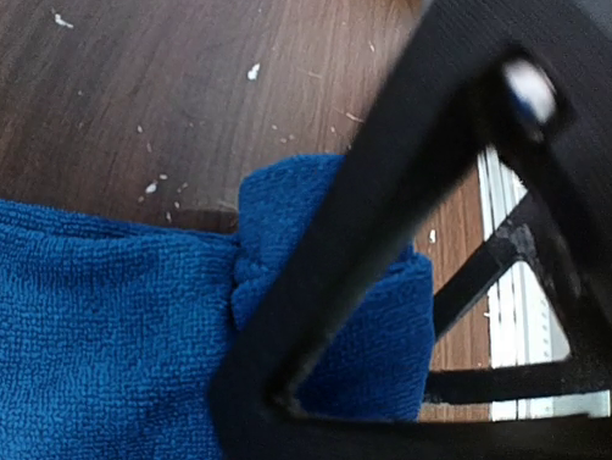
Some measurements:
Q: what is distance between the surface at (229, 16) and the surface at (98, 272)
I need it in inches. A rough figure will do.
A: ~4 in
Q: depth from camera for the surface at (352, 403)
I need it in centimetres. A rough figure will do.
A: Estimated at 8 cm.
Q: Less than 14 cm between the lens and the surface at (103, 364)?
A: yes
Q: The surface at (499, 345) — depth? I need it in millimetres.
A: Roughly 226 mm from the viewpoint.
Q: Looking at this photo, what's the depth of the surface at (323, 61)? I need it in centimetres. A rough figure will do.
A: The surface at (323, 61) sits about 17 cm away.
